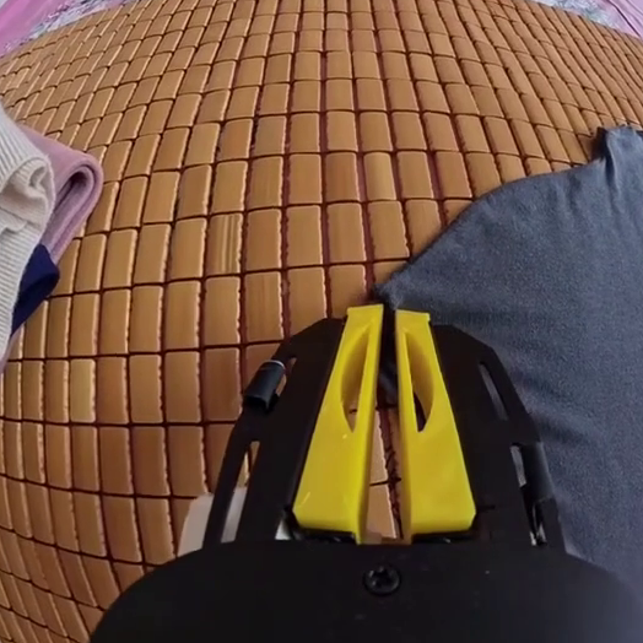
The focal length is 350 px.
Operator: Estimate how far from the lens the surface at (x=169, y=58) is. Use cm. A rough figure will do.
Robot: 25 centimeters.
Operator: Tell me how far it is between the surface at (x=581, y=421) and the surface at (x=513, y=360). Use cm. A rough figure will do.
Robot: 6 centimeters.
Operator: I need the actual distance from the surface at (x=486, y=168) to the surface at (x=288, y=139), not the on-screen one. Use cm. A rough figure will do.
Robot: 14 centimeters.
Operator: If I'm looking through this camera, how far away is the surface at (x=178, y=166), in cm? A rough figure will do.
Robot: 21 centimeters.
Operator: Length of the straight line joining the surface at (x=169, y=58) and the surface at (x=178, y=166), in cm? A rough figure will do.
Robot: 15 centimeters.
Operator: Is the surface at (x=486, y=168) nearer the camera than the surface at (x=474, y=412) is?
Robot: No.
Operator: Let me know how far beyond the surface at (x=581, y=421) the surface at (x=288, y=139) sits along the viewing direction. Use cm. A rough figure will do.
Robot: 6 centimeters.
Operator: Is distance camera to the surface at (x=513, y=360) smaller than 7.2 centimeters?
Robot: No.
